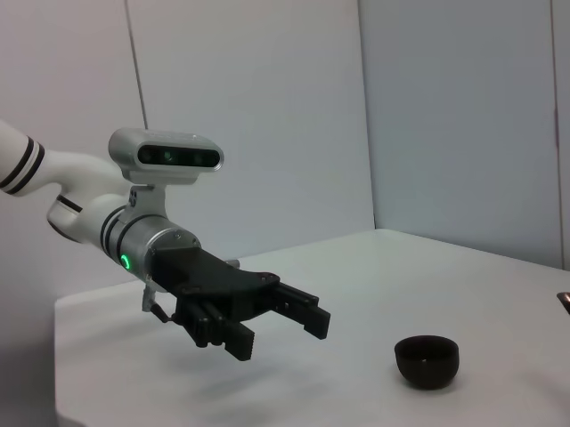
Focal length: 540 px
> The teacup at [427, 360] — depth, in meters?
Around 0.460 meters.
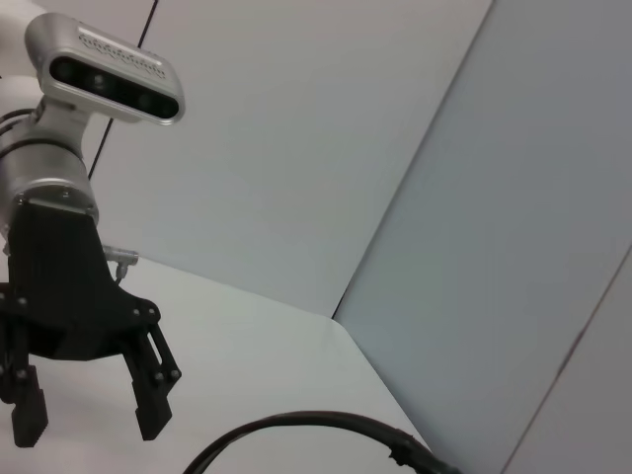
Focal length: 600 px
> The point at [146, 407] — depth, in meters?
Around 0.282 meters.
